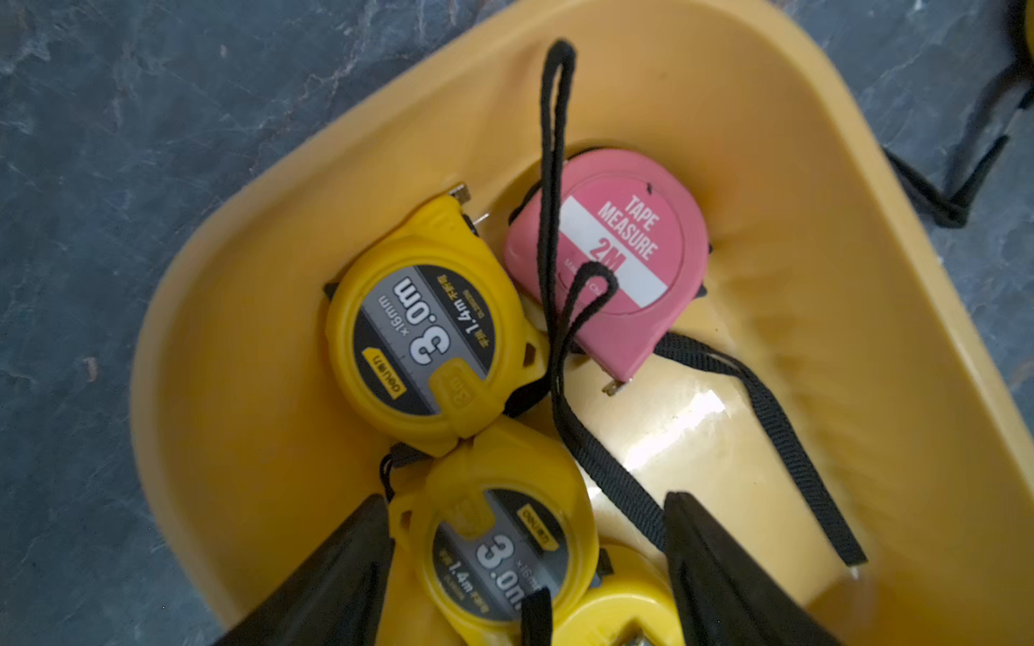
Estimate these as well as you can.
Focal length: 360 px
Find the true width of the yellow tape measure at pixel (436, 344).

Roughly 2.2 inches.

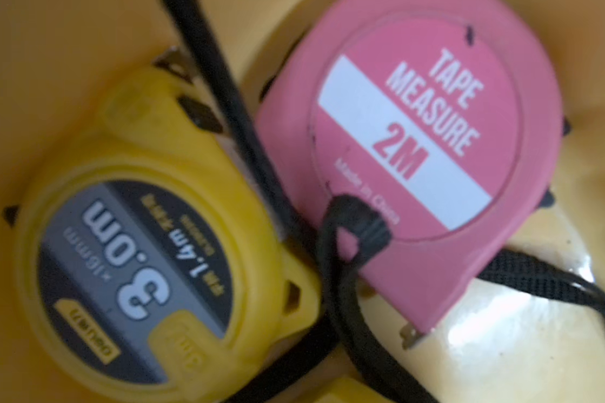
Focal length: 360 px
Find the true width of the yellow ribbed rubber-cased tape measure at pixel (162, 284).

Roughly 2.1 inches.

